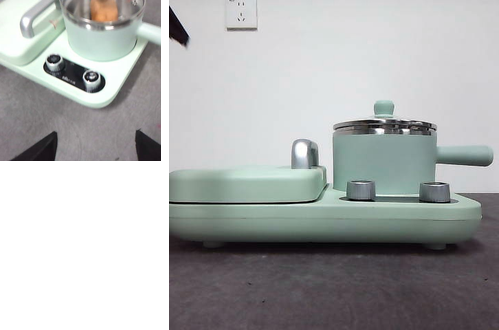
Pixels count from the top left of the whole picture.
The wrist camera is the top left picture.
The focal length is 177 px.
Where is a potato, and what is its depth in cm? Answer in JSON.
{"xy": [104, 10], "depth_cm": 32.8}
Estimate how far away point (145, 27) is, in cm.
33.0
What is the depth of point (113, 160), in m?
0.317
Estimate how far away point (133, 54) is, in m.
0.377
